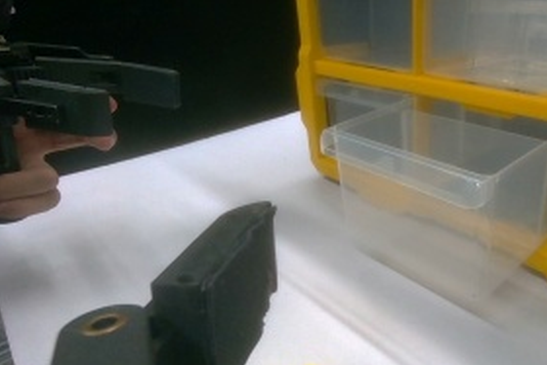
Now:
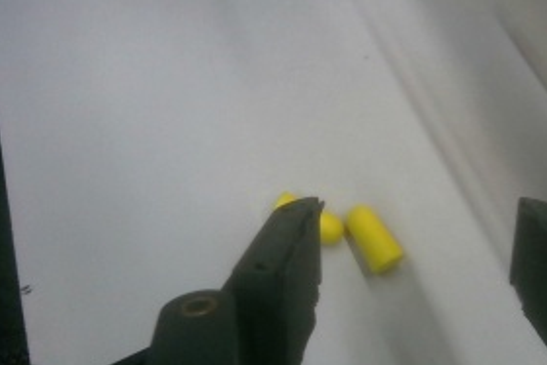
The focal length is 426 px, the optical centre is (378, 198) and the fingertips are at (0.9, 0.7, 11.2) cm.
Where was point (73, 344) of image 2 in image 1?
out of view
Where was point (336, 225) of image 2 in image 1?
out of view
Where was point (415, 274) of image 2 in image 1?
out of view
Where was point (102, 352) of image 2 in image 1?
out of view
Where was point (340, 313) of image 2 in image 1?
out of view
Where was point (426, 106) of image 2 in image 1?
[331, 304]
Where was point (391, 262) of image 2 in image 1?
out of view
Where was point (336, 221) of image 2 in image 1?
out of view
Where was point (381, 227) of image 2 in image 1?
out of view
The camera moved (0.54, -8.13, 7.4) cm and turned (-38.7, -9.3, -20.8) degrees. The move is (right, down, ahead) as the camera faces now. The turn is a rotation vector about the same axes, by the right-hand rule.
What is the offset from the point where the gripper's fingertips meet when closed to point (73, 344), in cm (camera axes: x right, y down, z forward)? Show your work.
In image 1: out of view, so can't triangulate
Estimated depth: about 13.3 cm
Right of the camera = (x - centre x) * depth / focal length = (73 - 378) * 13.3 / 426 = -9.5 cm
Down from the camera = (y - centre y) * depth / focal length = (344 - 198) * 13.3 / 426 = 4.6 cm
Offset = (right, down, depth) - fingertips = (-9.5, 4.6, 13.3) - (0.9, 0.7, 11.2) = (-10.4, 3.9, 2.1) cm
Between the fingers? no
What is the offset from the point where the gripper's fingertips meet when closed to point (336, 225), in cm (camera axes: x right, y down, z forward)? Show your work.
In image 1: out of view, so can't triangulate
Estimated depth: about 14.5 cm
Right of the camera = (x - centre x) * depth / focal length = (336 - 378) * 14.5 / 426 = -1.4 cm
Down from the camera = (y - centre y) * depth / focal length = (225 - 198) * 14.5 / 426 = 0.9 cm
Offset = (right, down, depth) - fingertips = (-1.4, 0.9, 14.5) - (0.9, 0.7, 11.2) = (-2.3, 0.2, 3.3) cm
Between the fingers? no
